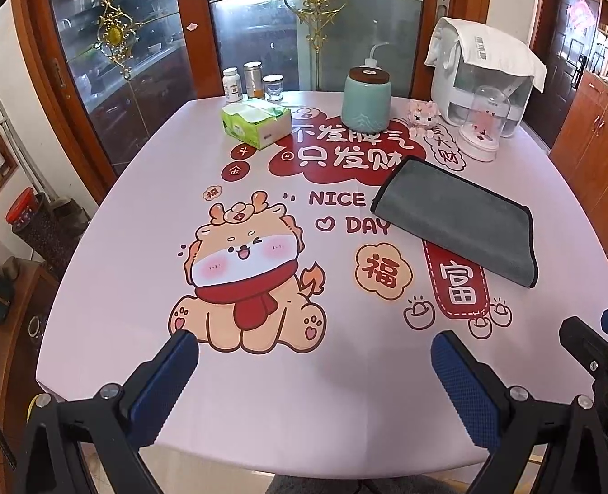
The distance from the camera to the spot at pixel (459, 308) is 0.330 m.
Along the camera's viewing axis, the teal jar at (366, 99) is 0.513 m out.
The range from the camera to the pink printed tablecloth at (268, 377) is 0.294 m.
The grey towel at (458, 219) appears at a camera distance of 0.406 m.
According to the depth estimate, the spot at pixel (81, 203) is 1.172 m from the camera.
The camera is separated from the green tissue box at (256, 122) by 0.511 m.
